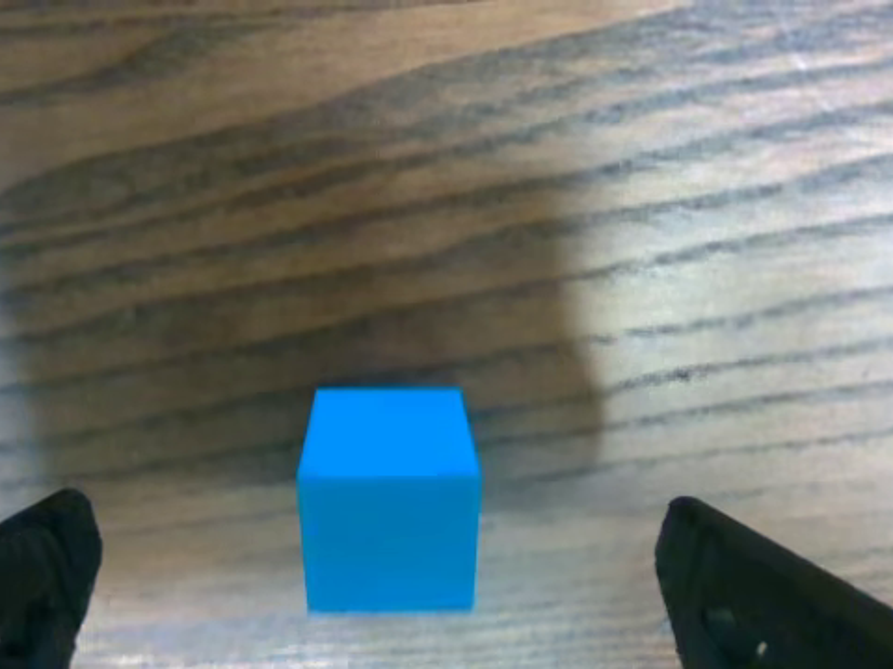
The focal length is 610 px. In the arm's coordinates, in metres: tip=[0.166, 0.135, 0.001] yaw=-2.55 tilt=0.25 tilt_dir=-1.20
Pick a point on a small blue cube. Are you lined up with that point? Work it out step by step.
Small blue cube: pixel (389, 493)
Going straight down, the gripper lands at: (380, 520)
Offset right in the picture ≈ 0.001 m
Offset up in the picture ≈ 0.012 m
Picture right, in the arm's axes = (cos(yaw), sin(yaw)) = (cos(-2.55), sin(-2.55)) = (-0.830, -0.558)
Picture up, in the arm's axes = (-sin(yaw), cos(yaw)) = (0.558, -0.830)
Move = offset right · picture right + offset up · picture up = 0.001 · (-0.830, -0.558) + 0.012 · (0.558, -0.830) = (0.006, -0.011) m
Target = tip + move = (0.166, 0.135) + (0.006, -0.011) = (0.172, 0.124) m
Length of the move = √(0.006² + (-0.011)²) = 0.013 m
Lined up (within 0.02 m)? 0.013 < 0.02, so yes
